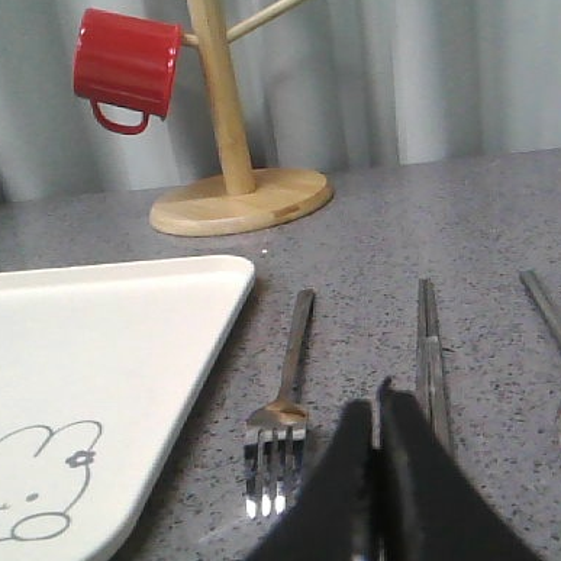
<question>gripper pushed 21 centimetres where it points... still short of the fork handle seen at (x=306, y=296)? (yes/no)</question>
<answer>Yes.</answer>
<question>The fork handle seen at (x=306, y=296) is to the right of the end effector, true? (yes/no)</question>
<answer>No.</answer>
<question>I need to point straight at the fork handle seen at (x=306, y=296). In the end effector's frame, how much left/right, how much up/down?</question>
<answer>4.0 centimetres to the left, 9.6 centimetres down.</answer>
